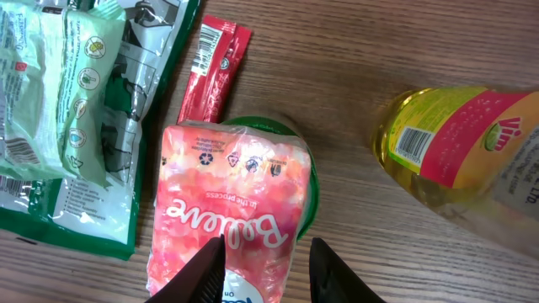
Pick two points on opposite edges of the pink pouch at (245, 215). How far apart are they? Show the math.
Physical size ≈ 5.4 cm
Edge pixels: (156, 205), (302, 222)
Size in the image = sqrt((302 - 156)^2 + (222 - 205)^2) = 147 px
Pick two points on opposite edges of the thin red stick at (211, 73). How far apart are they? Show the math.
Physical size ≈ 3.0 cm
Edge pixels: (191, 68), (233, 79)
Size in the image = sqrt((233 - 191)^2 + (79 - 68)^2) = 43 px
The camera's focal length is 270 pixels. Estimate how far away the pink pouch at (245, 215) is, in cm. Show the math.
Depth = focal length * physical size / size in the image = 270 * 5.4 / 147 = 9.9 cm
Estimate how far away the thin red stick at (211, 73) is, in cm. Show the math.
Depth = focal length * physical size / size in the image = 270 * 3.0 / 43 = 18.8 cm
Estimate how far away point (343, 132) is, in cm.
19.7
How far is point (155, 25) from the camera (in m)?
0.18
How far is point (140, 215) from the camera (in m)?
0.22
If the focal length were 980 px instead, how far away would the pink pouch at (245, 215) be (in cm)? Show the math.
Depth = focal length * physical size / size in the image = 980 * 5.4 / 147 = 36.0 cm
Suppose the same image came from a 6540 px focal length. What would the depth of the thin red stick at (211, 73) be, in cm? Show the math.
Depth = focal length * physical size / size in the image = 6540 * 3.0 / 43 = 456.3 cm
